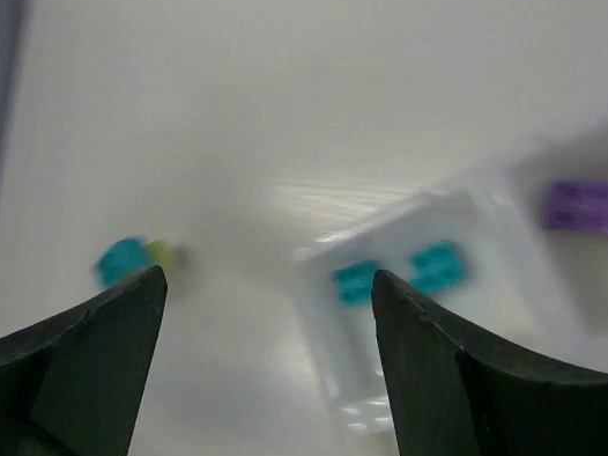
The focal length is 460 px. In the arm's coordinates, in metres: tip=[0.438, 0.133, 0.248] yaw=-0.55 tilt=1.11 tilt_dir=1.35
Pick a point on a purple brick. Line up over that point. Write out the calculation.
Purple brick: at (586, 206)
Going straight down, the gripper lands at: (436, 279)
Error right in the picture ≈ 0.092 m
Error up in the picture ≈ 0.043 m
Picture right, in the arm's axes = (cos(yaw), sin(yaw)) = (cos(-0.55), sin(-0.55)) = (0.853, -0.523)
Picture up, in the arm's axes = (-sin(yaw), cos(yaw)) = (0.523, 0.853)
Move = error right × picture right + error up × picture up = 0.092 × (0.853, -0.523) + 0.043 × (0.523, 0.853) = (0.101, -0.011) m
Goal = tip + move = (0.438, 0.133) + (0.101, -0.011) = (0.539, 0.122) m
Distance to move = √(0.101² + (-0.011)²) = 0.102 m
Lined up already (within 0.02 m)? 0.102 ≥ 0.02, so no
